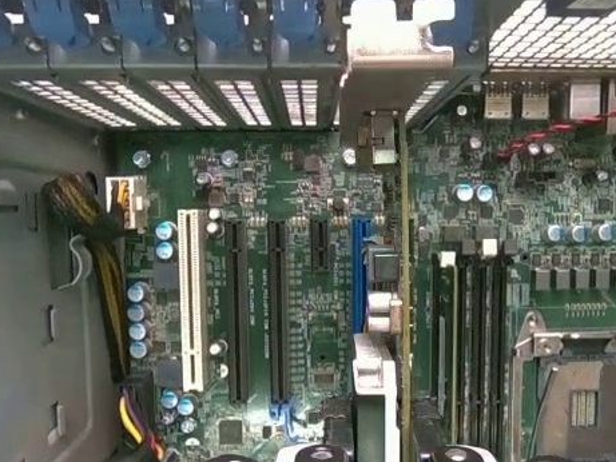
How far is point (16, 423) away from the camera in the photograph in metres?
0.180

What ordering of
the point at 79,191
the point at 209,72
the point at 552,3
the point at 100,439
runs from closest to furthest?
the point at 552,3 < the point at 209,72 < the point at 79,191 < the point at 100,439

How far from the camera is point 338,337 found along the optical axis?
0.854 feet

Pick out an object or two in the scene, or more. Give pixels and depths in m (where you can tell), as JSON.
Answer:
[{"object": "open case", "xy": [2, 371], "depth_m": 0.174}, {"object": "empty CPU socket", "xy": [583, 395], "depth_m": 0.258}, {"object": "gpu", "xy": [382, 330]}, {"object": "motherboard", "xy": [295, 195], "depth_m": 0.260}]

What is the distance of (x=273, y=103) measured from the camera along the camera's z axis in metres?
0.200

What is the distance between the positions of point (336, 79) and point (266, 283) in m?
0.123

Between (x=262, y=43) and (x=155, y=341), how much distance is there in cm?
16.6

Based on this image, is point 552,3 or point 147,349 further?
point 147,349

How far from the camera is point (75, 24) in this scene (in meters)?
0.141

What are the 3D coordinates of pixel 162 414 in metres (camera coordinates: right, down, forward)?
(-0.072, 0.091, 0.261)

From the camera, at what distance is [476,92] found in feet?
0.783

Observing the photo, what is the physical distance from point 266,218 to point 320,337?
0.064m

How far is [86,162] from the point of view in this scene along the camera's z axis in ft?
0.789

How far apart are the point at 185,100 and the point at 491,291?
0.549 ft

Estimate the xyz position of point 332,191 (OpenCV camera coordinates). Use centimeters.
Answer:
(1.2, -1.9, 25.9)

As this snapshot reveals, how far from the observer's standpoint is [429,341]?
25.9 centimetres

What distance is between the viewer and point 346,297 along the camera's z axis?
260 millimetres

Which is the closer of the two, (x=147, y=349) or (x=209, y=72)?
(x=209, y=72)
